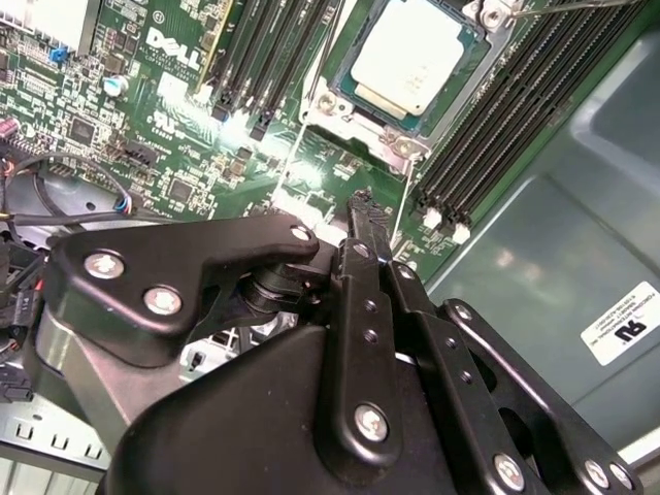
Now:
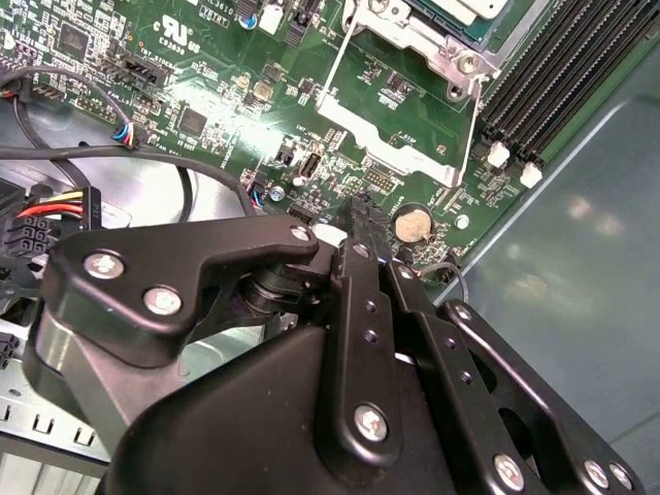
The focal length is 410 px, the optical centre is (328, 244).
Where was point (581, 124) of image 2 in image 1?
[504, 190]
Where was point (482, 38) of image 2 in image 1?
[413, 128]
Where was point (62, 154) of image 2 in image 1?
[74, 220]
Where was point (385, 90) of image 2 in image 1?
[338, 165]
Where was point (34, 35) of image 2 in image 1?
[51, 127]
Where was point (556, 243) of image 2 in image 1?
[479, 292]
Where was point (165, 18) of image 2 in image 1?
[156, 113]
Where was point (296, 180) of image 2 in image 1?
hidden
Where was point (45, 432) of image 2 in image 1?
[61, 448]
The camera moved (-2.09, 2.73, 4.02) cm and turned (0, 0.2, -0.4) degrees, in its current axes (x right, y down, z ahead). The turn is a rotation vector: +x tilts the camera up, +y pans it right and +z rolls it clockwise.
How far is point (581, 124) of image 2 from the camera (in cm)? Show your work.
In image 1: (504, 190)
Lens distortion: small
Corrected for the turn = (504, 190) rotated by (0, -0.2, 0.4) degrees = (503, 191)
Parallax in x = 503 - 581 = -78 px
Pixels from centre = 503 - 328 = 175 px
Depth = (focal length * move right - pixels from centre * move ahead) / parallax = (410 * (-2.09) - 175 * 4.02) / (-78) = (-856.9 - 703.5) / (-78) = -1560.4 / (-78) = 20.0 cm
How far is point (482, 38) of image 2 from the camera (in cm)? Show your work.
In image 1: (413, 128)
Lens distortion: small
Corrected for the turn = (413, 128) rotated by (0, -0.2, 0.4) degrees = (412, 129)
Parallax in y = 129 - 38 = 91 px
Pixels from centre = 129 - 244 = -115 px
Depth = (focal length * move down - pixels from centre * move ahead) / parallax = (410 * 2.73 - (-115) * 4.02) / 91 = (1119.3 - (-462.3)) / 91 = 1581.6 / 91 = 17.4 cm
